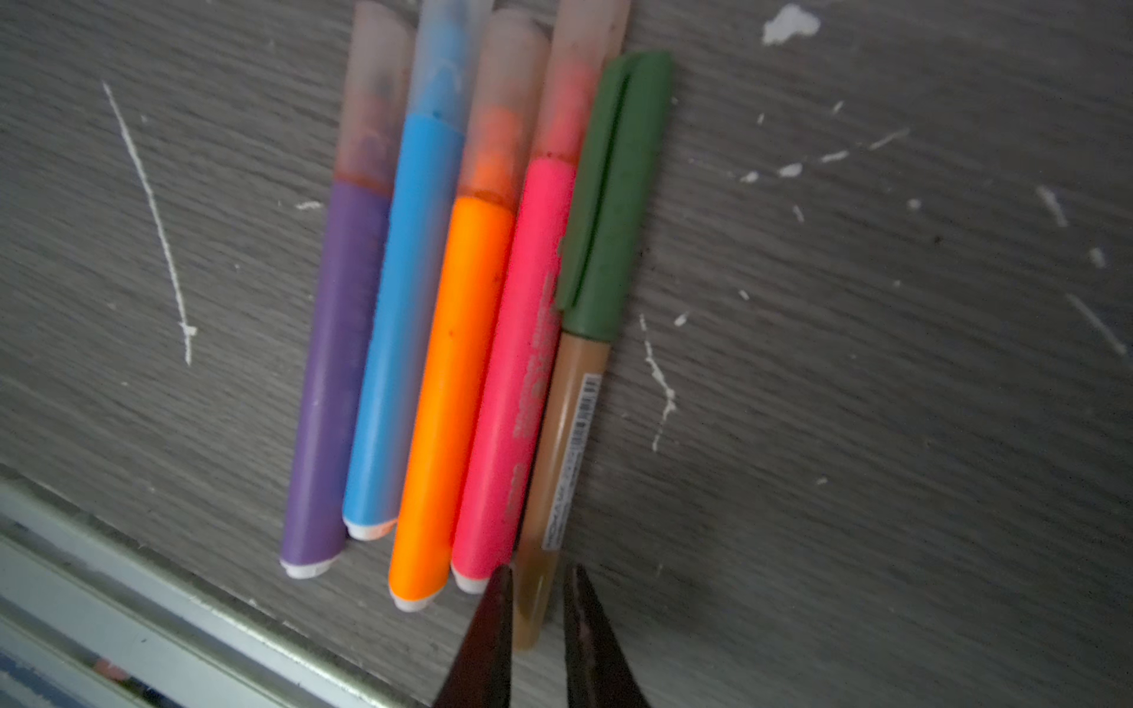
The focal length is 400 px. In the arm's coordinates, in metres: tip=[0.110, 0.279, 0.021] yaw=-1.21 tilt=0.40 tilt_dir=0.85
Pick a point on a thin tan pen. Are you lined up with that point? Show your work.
Thin tan pen: at (560, 461)
Spot straight below the gripper: (552, 580)
Gap right in the image ~ 0.002 m
Gap up in the image ~ 0.028 m
Image right, in the arm's axes = (cos(yaw), sin(yaw)) = (cos(-1.21), sin(-1.21)) = (0.353, -0.936)
Image up, in the arm's axes = (-sin(yaw), cos(yaw)) = (0.936, 0.353)
Move = gap right * image right + gap up * image up = 0.002 * (0.353, -0.936) + 0.028 * (0.936, 0.353) = (0.027, 0.008) m
Goal = tip + move = (0.110, 0.279) + (0.027, 0.008) = (0.137, 0.287) m
Length of the move = sqrt(0.027**2 + 0.008**2) = 0.028 m
Lined up (within 0.02 m)? 0.028 >= 0.02, so no
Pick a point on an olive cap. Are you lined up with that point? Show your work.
Olive cap: at (614, 202)
Spot straight below the gripper: (552, 580)
Gap right in the image ~ 0.013 m
Gap up in the image ~ 0.080 m
Image right, in the arm's axes = (cos(yaw), sin(yaw)) = (cos(-1.21), sin(-1.21)) = (0.353, -0.936)
Image up, in the arm's axes = (-sin(yaw), cos(yaw)) = (0.936, 0.353)
Move = gap right * image right + gap up * image up = 0.013 * (0.353, -0.936) + 0.080 * (0.936, 0.353) = (0.079, 0.016) m
Goal = tip + move = (0.110, 0.279) + (0.079, 0.016) = (0.189, 0.295) m
Length of the move = sqrt(0.079**2 + 0.016**2) = 0.081 m
Lined up (within 0.02 m)? 0.081 >= 0.02, so no
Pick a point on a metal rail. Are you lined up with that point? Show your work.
Metal rail: at (123, 583)
Spot straight below the gripper: (552, 580)
Gap right in the image ~ -0.148 m
Gap up in the image ~ -0.025 m
Image right, in the arm's axes = (cos(yaw), sin(yaw)) = (cos(-1.21), sin(-1.21)) = (0.353, -0.936)
Image up, in the arm's axes = (-sin(yaw), cos(yaw)) = (0.936, 0.353)
Move = gap right * image right + gap up * image up = -0.148 * (0.353, -0.936) + (-0.025) * (0.936, 0.353) = (-0.076, 0.130) m
Goal = tip + move = (0.110, 0.279) + (-0.076, 0.130) = (0.034, 0.409) m
Length of the move = sqrt((-0.076)**2 + 0.130**2) = 0.151 m
Lined up (within 0.02 m)? 0.151 >= 0.02, so no
